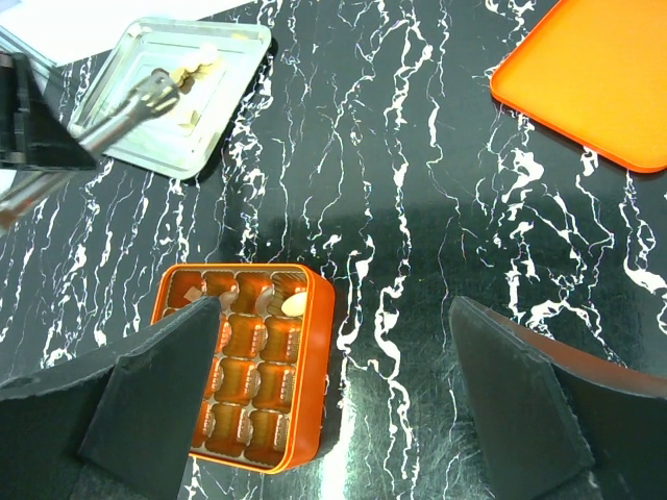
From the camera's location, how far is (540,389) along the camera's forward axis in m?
0.084

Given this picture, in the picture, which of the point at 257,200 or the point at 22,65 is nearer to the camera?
the point at 22,65

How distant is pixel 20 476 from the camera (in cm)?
6.0

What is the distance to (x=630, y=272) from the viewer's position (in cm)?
33.4

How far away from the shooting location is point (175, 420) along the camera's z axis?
10.9 cm

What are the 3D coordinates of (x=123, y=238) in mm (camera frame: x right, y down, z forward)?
(-303, -23, 574)

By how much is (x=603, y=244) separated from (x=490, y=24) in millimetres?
282

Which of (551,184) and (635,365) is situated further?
(551,184)

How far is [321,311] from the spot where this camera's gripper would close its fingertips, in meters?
0.247

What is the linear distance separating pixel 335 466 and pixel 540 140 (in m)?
0.368

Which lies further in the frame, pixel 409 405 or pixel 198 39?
pixel 198 39

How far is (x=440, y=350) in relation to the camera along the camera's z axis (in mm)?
371

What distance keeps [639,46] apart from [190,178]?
1.741 feet

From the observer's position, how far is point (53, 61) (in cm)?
81.4

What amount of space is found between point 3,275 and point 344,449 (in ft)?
2.074

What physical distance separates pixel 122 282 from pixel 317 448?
0.349 metres

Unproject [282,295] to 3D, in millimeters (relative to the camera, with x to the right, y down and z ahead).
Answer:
(-57, 42, 424)

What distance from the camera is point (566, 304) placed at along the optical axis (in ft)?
1.127

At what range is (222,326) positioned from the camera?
42.6cm

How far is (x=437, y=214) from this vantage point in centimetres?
41.2

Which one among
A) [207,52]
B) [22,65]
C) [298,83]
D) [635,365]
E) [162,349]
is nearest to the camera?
[162,349]

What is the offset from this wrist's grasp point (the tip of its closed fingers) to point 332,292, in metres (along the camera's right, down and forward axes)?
(-0.003, 0.019, 0.270)

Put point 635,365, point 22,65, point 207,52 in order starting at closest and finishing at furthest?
point 635,365
point 22,65
point 207,52

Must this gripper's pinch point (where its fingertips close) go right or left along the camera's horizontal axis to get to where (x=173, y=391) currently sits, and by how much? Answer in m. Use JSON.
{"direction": "left", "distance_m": 0.042}

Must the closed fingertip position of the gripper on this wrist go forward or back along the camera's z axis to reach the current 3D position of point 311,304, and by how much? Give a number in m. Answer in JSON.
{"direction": "forward", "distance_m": 0.227}

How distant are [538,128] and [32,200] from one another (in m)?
0.499

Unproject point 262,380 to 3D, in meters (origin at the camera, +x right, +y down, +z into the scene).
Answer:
(-0.075, 0.125, 0.403)
